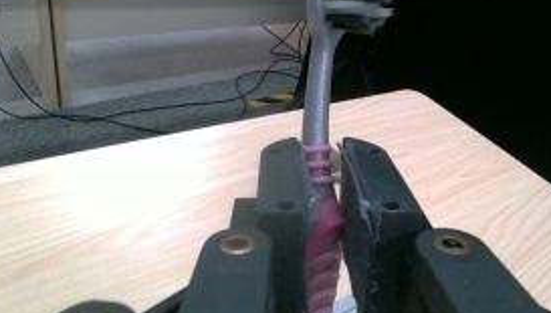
Prompt: Could you estimate how far pixel (503, 241) is from the camera? Answer in feet. Just the number.
Response: 1.4

Prompt: Length of the straight line joining pixel (503, 241) and pixel (170, 41)? Answer in feet. Just the number.
Response: 5.1

Prompt: distance camera pixel (483, 87)
Answer in feet. Just the number.
Response: 3.3

Prompt: Which of these two is further from the camera: pixel (59, 51), pixel (170, 43)?
Response: pixel (170, 43)

Prompt: Pixel (275, 61) is how far from the camera? Answer in feet. Just the number.
Response: 6.6

Prompt: Tell me the distance between the camera and pixel (170, 41). Answer in feet. Just the number.
Response: 5.7

Prompt: Pixel (210, 69) closer than 10 ft to the lens? (yes/no)
Response: Yes.

Prompt: How far would I have to move to get from pixel (483, 87) to pixel (170, 43) in a straight line? Answer in feet. Just the number.
Response: 3.9

